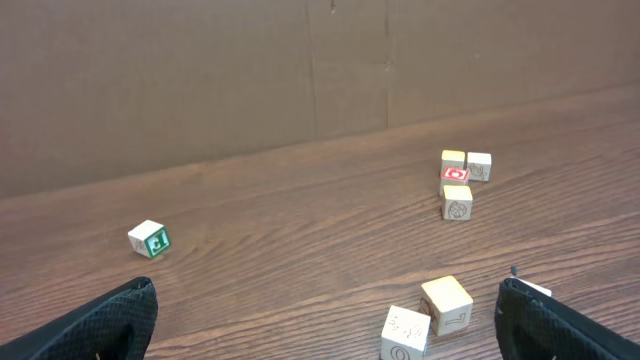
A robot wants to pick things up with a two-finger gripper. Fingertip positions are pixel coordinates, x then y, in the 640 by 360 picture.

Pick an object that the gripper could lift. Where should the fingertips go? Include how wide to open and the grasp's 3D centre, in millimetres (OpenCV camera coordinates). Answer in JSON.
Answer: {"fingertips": [[125, 264], [177, 227]], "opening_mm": 71, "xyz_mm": [-200, 76, 384]}

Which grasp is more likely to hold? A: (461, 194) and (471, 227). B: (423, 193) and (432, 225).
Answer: A

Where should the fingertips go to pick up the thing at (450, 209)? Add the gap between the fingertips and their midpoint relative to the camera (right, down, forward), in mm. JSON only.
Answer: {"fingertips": [[431, 207], [477, 210]], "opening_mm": 53, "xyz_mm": [162, 34, 393]}

